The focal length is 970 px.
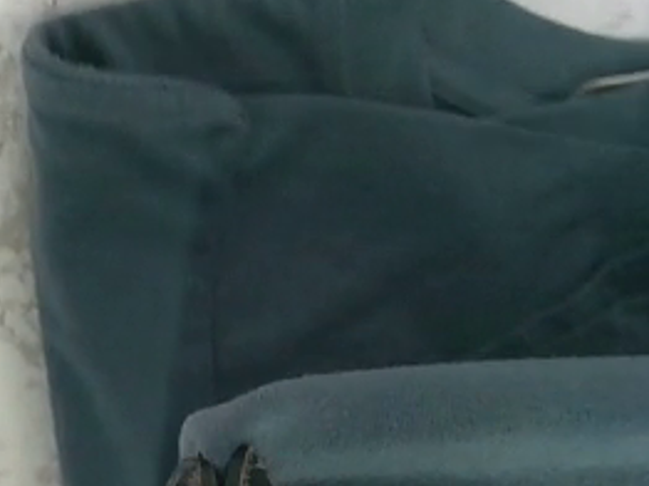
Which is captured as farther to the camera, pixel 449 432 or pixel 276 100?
pixel 276 100

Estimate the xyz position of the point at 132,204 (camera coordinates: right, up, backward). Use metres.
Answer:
(-0.049, 0.010, -0.245)

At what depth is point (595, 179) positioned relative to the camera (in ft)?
0.988

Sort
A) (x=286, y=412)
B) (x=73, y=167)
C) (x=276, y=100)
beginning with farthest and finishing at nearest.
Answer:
1. (x=276, y=100)
2. (x=73, y=167)
3. (x=286, y=412)

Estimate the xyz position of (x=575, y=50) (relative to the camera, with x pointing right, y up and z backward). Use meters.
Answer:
(0.072, 0.055, -0.298)

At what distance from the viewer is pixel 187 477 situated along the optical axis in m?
0.125

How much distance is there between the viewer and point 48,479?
262 mm

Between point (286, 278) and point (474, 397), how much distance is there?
0.337ft

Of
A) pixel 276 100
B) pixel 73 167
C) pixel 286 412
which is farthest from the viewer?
pixel 276 100

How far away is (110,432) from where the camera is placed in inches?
10.11

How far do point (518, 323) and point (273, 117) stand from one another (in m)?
0.102

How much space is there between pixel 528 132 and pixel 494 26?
0.103 ft

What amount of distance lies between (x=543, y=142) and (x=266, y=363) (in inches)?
4.05

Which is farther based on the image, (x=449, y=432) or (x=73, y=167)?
(x=73, y=167)

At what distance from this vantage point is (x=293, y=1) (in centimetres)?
25.9

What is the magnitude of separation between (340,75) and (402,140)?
25mm

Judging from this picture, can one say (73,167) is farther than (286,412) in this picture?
Yes

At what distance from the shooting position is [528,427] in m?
0.182

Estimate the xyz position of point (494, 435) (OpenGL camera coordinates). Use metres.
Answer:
(0.031, -0.035, -0.179)

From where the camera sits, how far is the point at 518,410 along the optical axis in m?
0.181

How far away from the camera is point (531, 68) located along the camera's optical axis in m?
0.292

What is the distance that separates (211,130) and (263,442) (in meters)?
0.115

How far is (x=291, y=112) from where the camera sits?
0.261m
